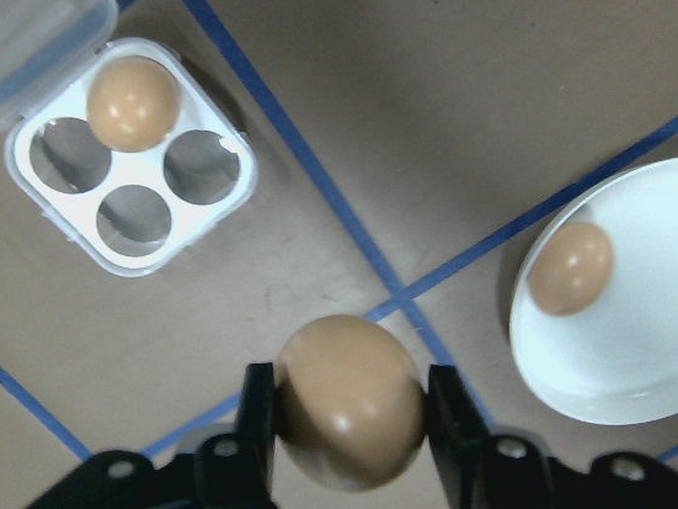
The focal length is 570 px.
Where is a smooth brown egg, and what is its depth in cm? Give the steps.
Pixel: (347, 399)
Opposite edges: (279, 407), (423, 399)
Size in pixels = √((423 - 279)² + (407 - 399)²) = 144 px
True size ≈ 3.6 cm
Distance from the camera = focal length × true size / size in pixels = 570 × 3.6 / 144 = 14.2 cm
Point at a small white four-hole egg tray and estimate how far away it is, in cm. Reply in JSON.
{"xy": [133, 170], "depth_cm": 28.9}
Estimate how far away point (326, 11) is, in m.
0.298
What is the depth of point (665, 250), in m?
0.355
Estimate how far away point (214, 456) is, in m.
0.106
